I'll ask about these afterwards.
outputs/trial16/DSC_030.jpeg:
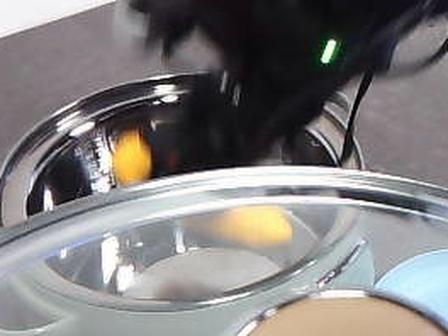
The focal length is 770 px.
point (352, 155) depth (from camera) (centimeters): 54.0
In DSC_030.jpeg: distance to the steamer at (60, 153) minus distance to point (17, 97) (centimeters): -27.1
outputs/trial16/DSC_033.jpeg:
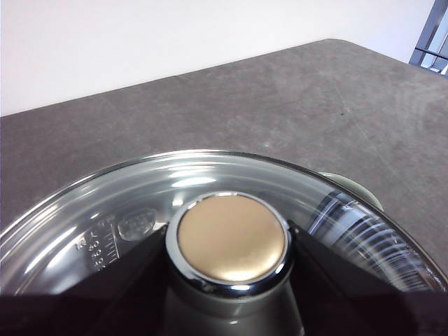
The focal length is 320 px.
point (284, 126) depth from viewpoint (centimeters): 53.1
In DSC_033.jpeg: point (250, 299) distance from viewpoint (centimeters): 10.6
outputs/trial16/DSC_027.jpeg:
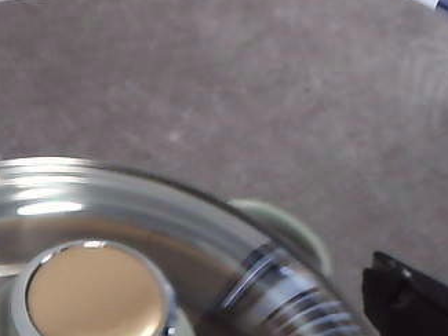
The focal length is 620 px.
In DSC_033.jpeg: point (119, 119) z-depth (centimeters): 50.6
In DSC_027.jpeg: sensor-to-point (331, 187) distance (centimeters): 55.3
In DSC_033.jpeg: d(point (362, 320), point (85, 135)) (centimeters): 46.9
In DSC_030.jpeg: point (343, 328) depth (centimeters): 10.6
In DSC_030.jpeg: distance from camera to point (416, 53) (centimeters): 86.0
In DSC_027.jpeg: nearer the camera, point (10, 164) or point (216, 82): point (10, 164)
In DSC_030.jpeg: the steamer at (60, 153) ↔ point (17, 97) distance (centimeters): 29.4
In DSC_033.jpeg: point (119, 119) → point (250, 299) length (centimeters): 45.6
